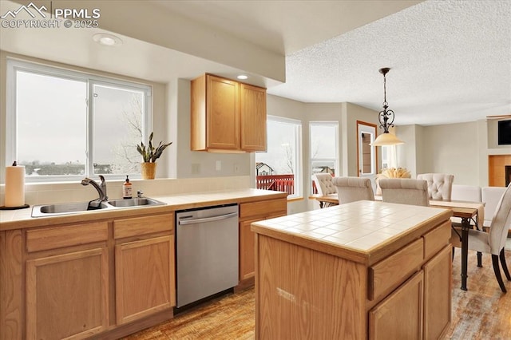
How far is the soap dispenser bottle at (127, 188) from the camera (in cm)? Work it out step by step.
Edges: (126, 175), (127, 198)
Real size ~ 22.1 cm
Size in pixels = sqrt((127 - 126)**2 + (198 - 175)**2) = 23 px
Focal length ~ 270 px
Depth = focal length * real size / size in pixels = 270 * 22.1 / 23 = 259.4 cm
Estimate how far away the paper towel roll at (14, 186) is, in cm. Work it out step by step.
Edges: (14, 165), (14, 207)
Real size ~ 30.2 cm
Size in pixels = 207 - 165 = 42 px
Depth = focal length * real size / size in pixels = 270 * 30.2 / 42 = 194.1 cm
